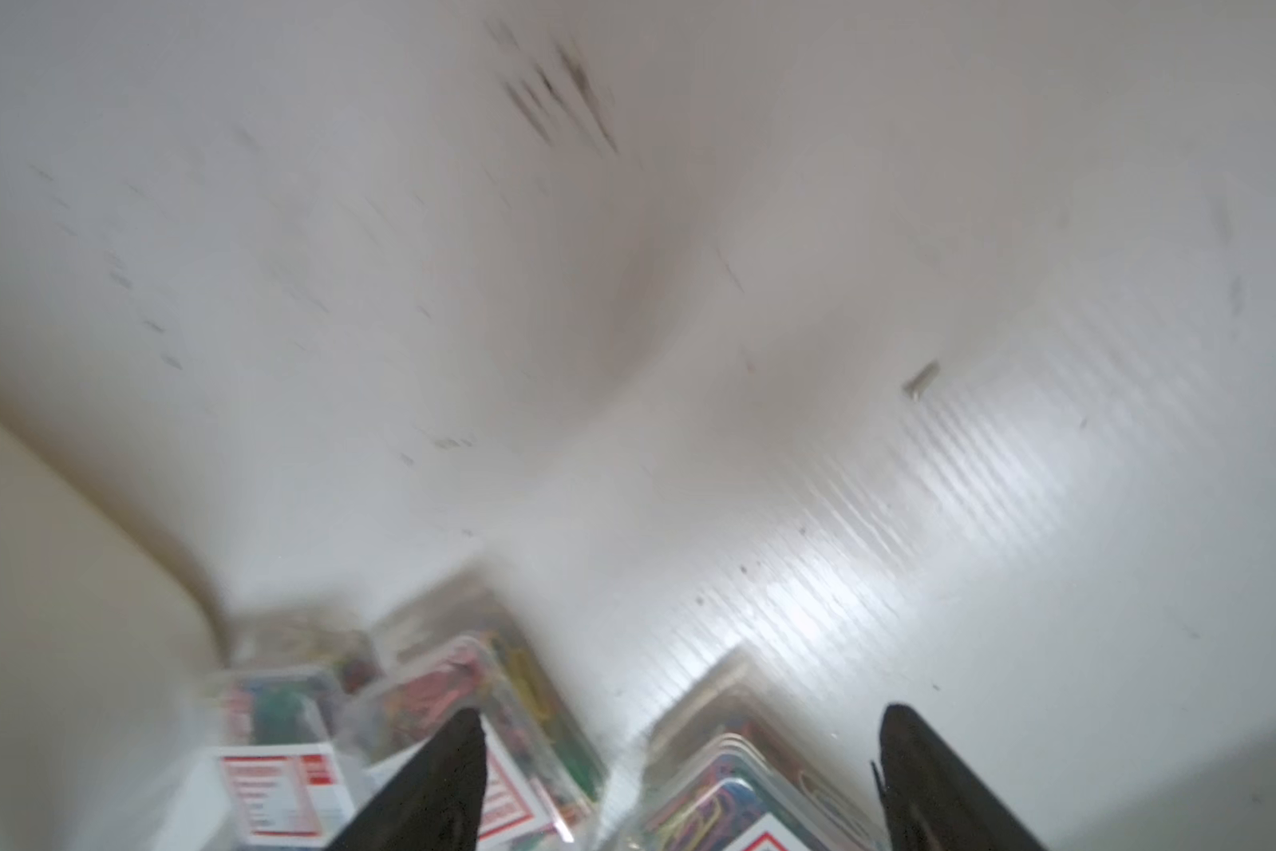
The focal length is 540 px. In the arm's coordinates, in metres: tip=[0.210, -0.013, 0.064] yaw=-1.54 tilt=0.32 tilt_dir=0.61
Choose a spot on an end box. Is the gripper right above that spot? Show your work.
End box: at (761, 846)
Where the gripper would land: (711, 602)
Error right in the image ≈ 0.016 m
Error up in the image ≈ -0.069 m
Image right, in the arm's axes = (cos(yaw), sin(yaw)) = (cos(-1.54), sin(-1.54)) = (0.031, -1.000)
Image up, in the arm's axes = (-sin(yaw), cos(yaw)) = (1.000, 0.031)
Move = error right × image right + error up × image up = 0.016 × (0.031, -1.000) + (-0.069) × (1.000, 0.031) = (-0.069, -0.018) m
Target = tip + move = (0.210, -0.013) + (-0.069, -0.018) = (0.141, -0.031) m
Length of the move = √((-0.069)² + (-0.018)²) = 0.071 m
Lined up (within 0.02 m)? 0.071 ≥ 0.02, so no
